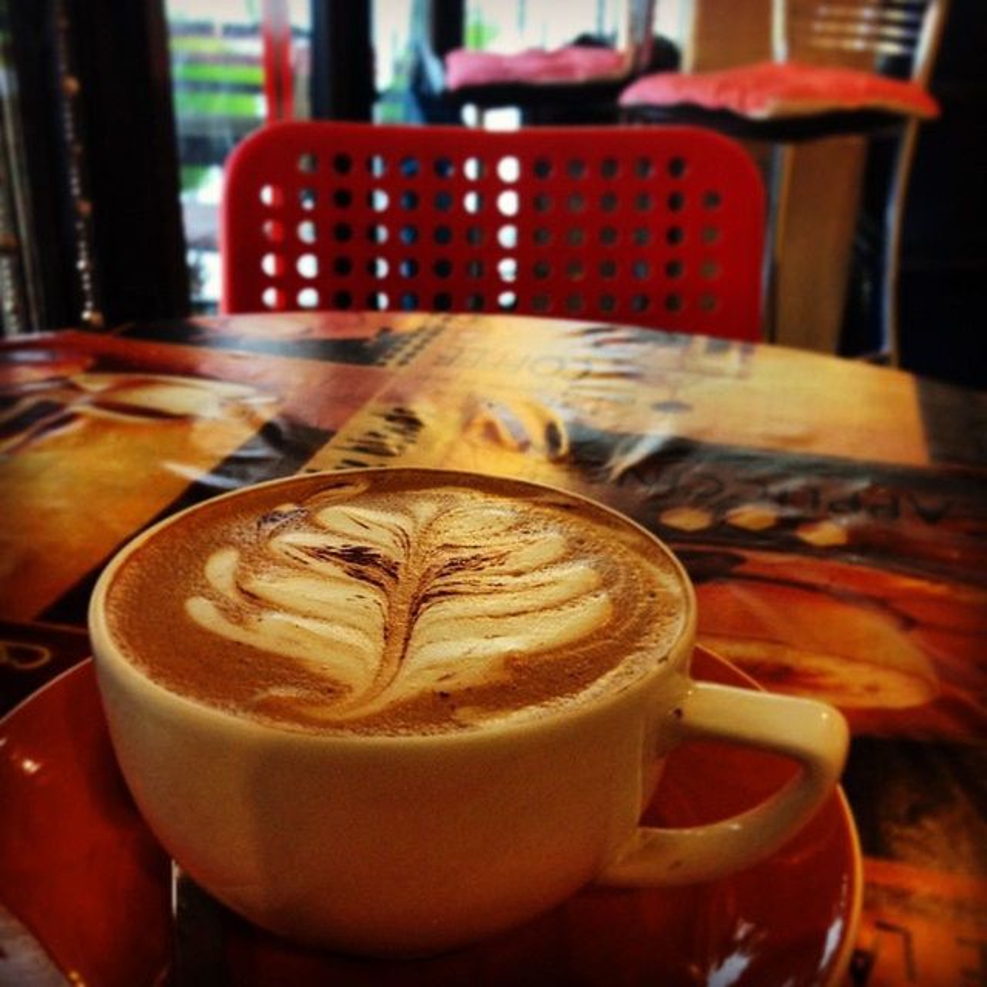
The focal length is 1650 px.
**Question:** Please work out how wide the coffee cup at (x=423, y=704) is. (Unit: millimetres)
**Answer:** 96mm

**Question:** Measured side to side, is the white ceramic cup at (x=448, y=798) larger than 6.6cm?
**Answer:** yes

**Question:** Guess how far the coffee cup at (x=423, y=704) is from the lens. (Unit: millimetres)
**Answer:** 325mm

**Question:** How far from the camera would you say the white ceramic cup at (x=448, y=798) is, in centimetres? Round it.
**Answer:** 31cm

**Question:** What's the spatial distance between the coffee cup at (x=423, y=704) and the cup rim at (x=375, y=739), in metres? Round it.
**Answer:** 0.02m

